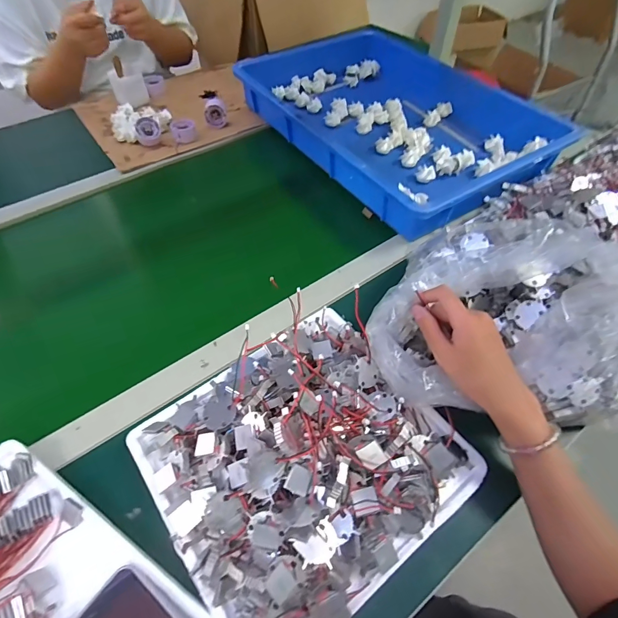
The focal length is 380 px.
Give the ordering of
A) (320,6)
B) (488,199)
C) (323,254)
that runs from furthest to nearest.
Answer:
(320,6), (323,254), (488,199)

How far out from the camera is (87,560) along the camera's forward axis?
0.332m

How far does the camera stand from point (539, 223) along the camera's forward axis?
1.409 feet

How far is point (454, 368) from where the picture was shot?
1.175 ft

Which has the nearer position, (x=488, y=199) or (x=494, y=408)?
(x=494, y=408)

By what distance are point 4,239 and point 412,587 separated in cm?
142.8

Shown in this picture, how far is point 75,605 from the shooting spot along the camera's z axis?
1.020 ft

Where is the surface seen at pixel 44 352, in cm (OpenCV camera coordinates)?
(-95.5, 15.9, 137.2)

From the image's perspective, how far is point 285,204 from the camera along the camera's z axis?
671 millimetres

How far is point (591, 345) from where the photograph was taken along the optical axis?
1.166 feet

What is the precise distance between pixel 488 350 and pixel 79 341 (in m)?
1.514

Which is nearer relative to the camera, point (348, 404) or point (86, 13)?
point (348, 404)

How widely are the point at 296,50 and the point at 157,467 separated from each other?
2.887 ft

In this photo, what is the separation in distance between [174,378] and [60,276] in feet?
3.841

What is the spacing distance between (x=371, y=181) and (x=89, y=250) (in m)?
1.227

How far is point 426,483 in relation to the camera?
0.355 metres

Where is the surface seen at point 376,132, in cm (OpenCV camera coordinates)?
(13.1, -34.5, 74.1)

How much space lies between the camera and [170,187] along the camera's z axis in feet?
2.179

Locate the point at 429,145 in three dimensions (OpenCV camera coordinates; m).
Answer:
(0.221, -0.300, 0.695)

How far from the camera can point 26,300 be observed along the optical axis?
1.287 m

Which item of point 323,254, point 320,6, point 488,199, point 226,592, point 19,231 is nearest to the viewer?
point 226,592

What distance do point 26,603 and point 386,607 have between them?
29.0 cm

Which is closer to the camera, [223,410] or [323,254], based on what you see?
[223,410]
